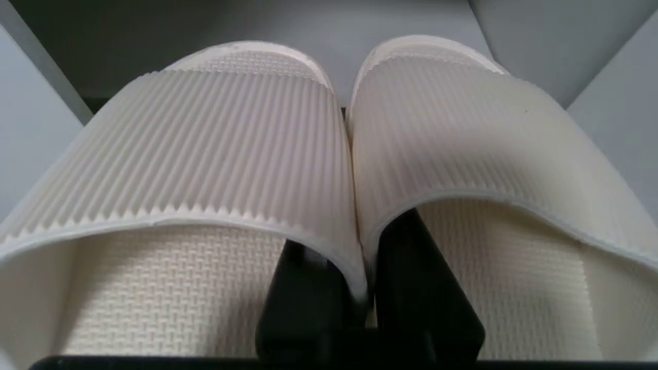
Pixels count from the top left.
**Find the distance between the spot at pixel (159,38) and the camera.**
I'd estimate 29.6 cm.

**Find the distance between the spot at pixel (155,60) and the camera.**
I'd estimate 28.8 cm.

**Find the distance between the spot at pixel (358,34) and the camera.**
I'd estimate 30.3 cm.

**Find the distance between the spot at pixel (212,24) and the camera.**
I'd estimate 30.8 cm.

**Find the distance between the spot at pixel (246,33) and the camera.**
I'd estimate 30.4 cm.

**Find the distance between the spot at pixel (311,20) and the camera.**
I'd estimate 31.3 cm.

